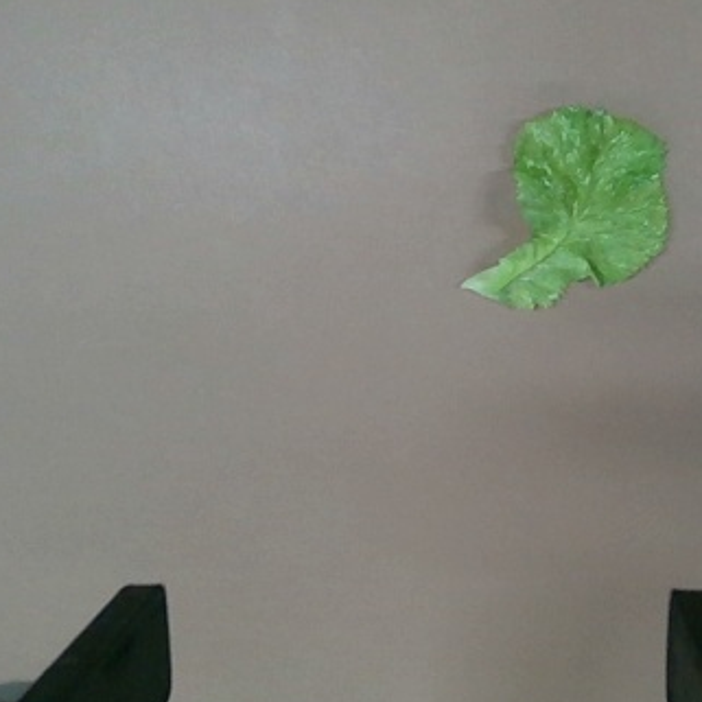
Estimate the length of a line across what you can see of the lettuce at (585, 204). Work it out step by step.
Physical size ≈ 14.2 cm
Edges: (548, 305), (618, 118)
Size in pixels = √((618 - 548)² + (305 - 118)²) = 200 px
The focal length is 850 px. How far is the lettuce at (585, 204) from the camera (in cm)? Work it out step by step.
Depth = focal length × physical size / size in pixels = 850 × 14.2 / 200 = 60.4 cm
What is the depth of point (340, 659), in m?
0.68
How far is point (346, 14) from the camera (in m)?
0.60
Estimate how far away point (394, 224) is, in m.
0.62
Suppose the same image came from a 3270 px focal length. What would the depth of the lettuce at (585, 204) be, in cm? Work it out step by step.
Depth = focal length × physical size / size in pixels = 3270 × 14.2 / 200 = 232.2 cm
